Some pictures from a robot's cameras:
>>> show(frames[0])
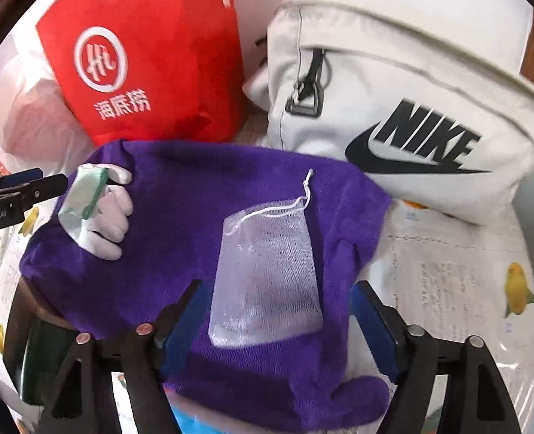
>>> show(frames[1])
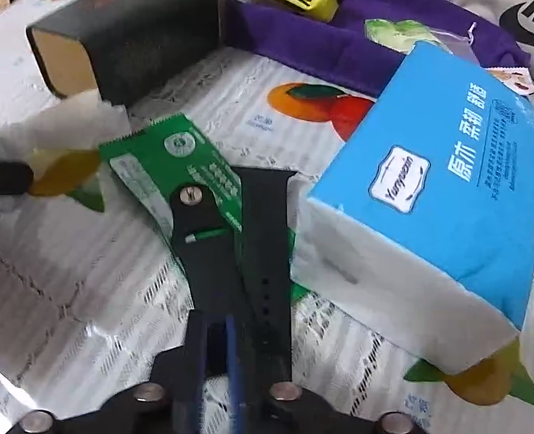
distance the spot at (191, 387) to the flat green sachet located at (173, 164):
127 mm
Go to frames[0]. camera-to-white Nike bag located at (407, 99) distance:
136 mm
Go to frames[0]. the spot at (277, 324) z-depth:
143 mm
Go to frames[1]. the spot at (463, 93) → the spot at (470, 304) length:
106 mm
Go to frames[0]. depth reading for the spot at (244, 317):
149 mm
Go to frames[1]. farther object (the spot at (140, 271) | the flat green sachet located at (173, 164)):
the flat green sachet located at (173, 164)
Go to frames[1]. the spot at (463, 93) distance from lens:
151 mm
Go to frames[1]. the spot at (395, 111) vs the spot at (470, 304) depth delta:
40 mm
